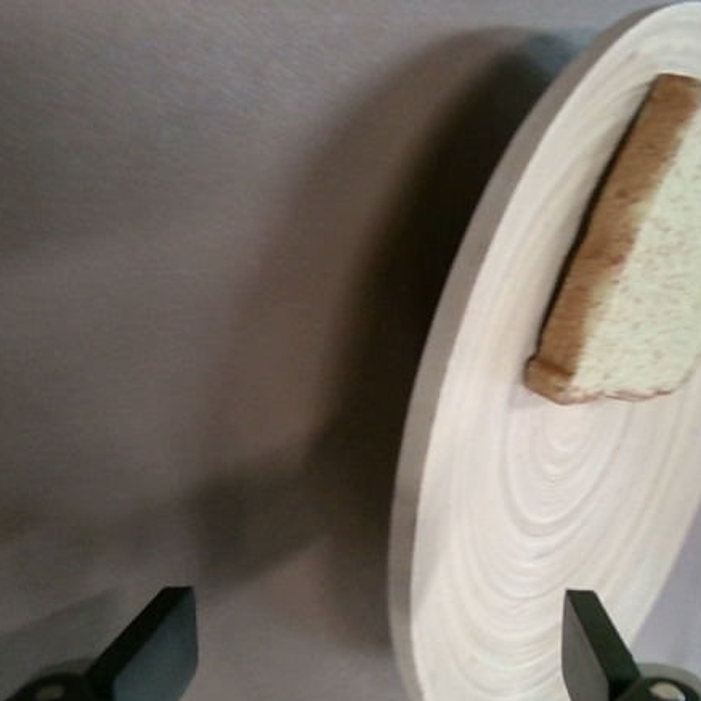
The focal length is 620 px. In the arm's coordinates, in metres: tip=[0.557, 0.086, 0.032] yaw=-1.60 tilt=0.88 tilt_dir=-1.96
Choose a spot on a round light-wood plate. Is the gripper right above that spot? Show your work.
Round light-wood plate: pixel (530, 498)
Going straight down, the gripper lands at: (379, 626)
Error right in the image ≈ 0.117 m
Error up in the image ≈ -0.024 m, after correcting for the viewing angle (in raw pixels, the point is above the landing spot)
Image right, in the arm's axes = (cos(yaw), sin(yaw)) = (cos(-1.60), sin(-1.60)) = (-0.029, -1.000)
Image up, in the arm's axes = (-sin(yaw), cos(yaw)) = (1.000, -0.029)
Move = error right × image right + error up × image up = 0.117 × (-0.029, -1.000) + (-0.024) × (1.000, -0.029) = (-0.027, -0.116) m
Goal = tip + move = (0.557, 0.086) + (-0.027, -0.116) = (0.530, -0.030) m
Distance to move = √((-0.027)² + (-0.116)²) = 0.119 m
Lined up (within 0.02 m)? 0.119 ≥ 0.02, so no
